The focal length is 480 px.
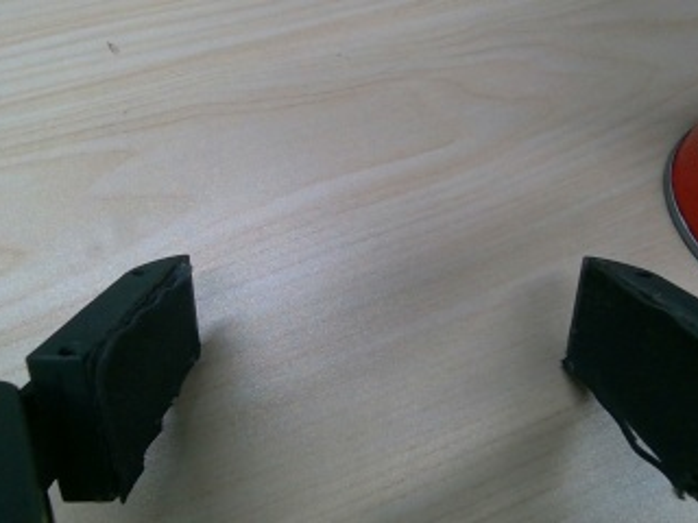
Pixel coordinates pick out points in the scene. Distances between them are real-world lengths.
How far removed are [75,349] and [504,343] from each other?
0.083 m

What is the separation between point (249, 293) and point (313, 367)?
0.075 feet

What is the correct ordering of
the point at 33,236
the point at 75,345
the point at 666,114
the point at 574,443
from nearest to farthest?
the point at 75,345, the point at 574,443, the point at 33,236, the point at 666,114

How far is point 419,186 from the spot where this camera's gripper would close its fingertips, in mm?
31

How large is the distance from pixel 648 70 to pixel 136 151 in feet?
0.505

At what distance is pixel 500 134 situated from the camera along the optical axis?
0.133 meters

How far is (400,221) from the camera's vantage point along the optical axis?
0.389 feet

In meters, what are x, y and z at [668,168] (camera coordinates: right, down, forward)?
(0.086, -0.025, 0.127)

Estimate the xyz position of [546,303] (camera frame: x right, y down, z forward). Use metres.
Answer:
(0.045, 0.010, 0.109)

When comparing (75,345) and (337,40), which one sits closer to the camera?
(75,345)

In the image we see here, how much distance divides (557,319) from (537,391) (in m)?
0.018

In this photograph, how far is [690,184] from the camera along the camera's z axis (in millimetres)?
117

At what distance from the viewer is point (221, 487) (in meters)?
0.091

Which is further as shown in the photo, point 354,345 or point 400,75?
point 400,75

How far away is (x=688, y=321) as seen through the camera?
2.59 inches

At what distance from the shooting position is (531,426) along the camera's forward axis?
97 millimetres

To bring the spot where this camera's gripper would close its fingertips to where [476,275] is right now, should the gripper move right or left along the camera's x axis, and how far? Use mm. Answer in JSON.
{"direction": "right", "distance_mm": 21}

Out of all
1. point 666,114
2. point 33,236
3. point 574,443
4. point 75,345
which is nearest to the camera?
point 75,345

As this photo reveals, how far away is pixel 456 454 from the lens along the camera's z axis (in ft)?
0.308

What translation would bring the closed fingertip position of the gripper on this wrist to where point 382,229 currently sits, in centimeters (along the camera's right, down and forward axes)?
(0.0, -1.5, 0.4)

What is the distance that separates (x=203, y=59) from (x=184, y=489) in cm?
12.1

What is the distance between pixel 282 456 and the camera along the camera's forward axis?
9.3cm

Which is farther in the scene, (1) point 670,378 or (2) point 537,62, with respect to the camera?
(2) point 537,62

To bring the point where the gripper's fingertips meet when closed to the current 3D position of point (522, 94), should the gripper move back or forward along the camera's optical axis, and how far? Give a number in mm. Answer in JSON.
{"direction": "forward", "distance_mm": 26}

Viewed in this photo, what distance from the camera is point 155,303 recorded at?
7.3 centimetres

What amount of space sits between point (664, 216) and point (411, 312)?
71 millimetres

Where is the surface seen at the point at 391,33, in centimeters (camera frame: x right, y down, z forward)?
(1.4, -7.3, 15.2)
